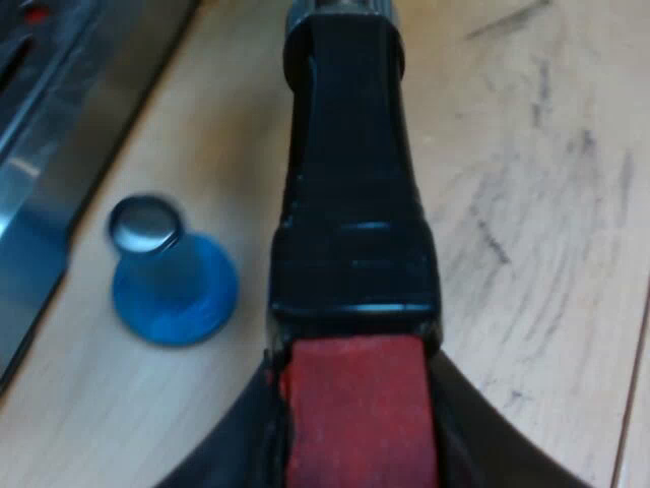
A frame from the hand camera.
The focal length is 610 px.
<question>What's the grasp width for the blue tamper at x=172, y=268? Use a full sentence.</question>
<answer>From the image, the width of the blue tamper at x=172, y=268 is estimated at 0.048 m.</answer>
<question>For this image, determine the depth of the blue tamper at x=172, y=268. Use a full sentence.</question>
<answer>Looking through the camera, the blue tamper at x=172, y=268 is about 0.212 m away.</answer>
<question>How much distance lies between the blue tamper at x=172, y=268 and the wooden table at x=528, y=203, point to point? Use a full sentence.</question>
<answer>Going straight from the blue tamper at x=172, y=268 to the wooden table at x=528, y=203 covers 0.172 m.</answer>
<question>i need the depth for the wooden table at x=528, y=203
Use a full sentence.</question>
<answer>From the lens, the wooden table at x=528, y=203 is about 0.294 m away.</answer>
